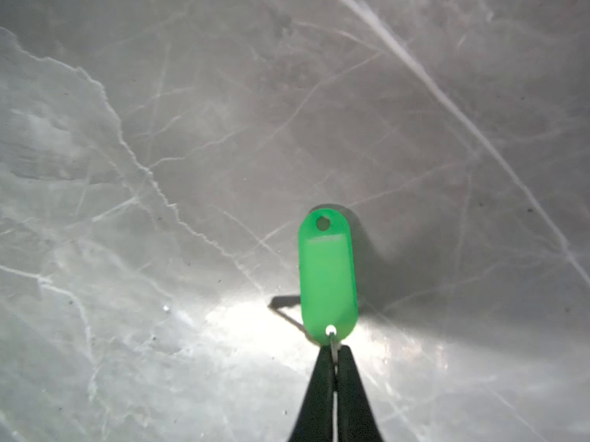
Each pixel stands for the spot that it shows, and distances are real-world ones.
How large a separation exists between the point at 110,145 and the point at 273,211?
8.5cm

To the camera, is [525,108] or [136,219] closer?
[525,108]

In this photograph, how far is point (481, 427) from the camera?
105 mm

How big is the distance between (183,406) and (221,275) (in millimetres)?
74

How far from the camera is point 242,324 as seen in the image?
0.434ft

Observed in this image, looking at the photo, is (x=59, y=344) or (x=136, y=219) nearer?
(x=136, y=219)

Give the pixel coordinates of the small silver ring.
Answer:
(332, 339)

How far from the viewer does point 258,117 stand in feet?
0.370

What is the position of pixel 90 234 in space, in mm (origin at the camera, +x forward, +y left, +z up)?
(150, 101, -6)

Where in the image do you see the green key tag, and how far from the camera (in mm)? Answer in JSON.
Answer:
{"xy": [327, 275], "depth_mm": 105}

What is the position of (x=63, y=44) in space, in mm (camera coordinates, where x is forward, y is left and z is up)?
(136, 105, 77)

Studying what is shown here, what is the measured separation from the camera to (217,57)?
0.114m

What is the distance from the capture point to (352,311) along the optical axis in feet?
0.342

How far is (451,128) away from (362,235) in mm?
52

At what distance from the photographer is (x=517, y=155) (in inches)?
3.34

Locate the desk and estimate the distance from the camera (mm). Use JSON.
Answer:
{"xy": [145, 146], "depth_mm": 132}

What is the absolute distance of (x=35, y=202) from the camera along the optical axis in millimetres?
157

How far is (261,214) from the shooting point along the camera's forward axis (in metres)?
0.120

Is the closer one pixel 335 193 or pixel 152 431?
pixel 335 193

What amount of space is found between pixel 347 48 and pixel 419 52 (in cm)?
2.7
